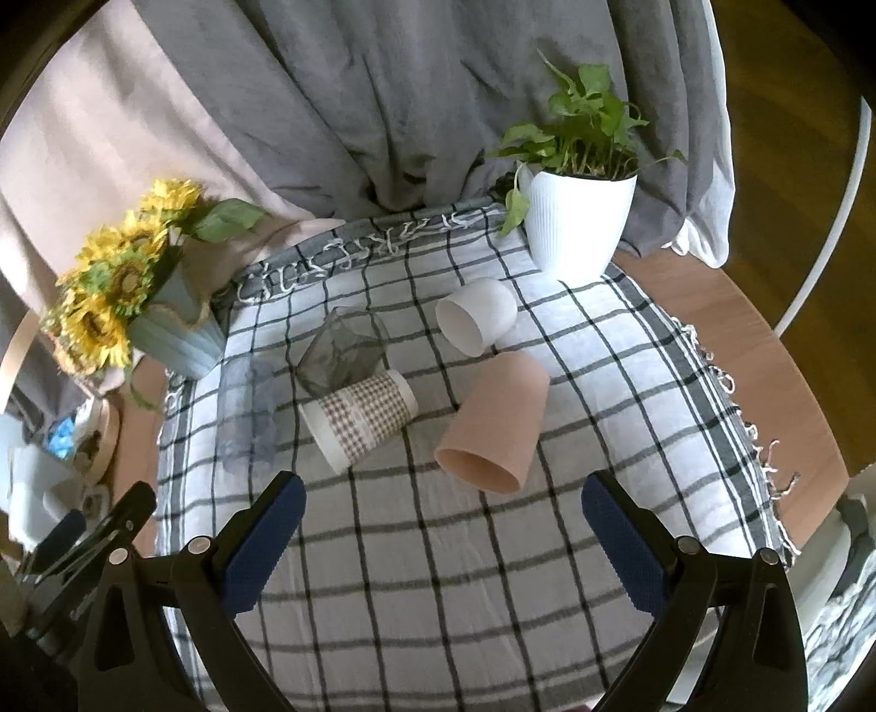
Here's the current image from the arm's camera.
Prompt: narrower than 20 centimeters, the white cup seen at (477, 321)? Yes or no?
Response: yes

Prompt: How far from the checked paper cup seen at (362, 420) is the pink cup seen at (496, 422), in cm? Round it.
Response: 11 centimeters

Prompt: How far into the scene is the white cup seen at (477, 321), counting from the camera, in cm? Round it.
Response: 31 centimeters

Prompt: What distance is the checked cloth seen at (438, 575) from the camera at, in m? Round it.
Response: 0.24 meters

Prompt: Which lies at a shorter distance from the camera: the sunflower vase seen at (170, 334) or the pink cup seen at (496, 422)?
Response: the pink cup

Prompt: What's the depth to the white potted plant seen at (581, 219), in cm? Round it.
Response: 31 centimeters

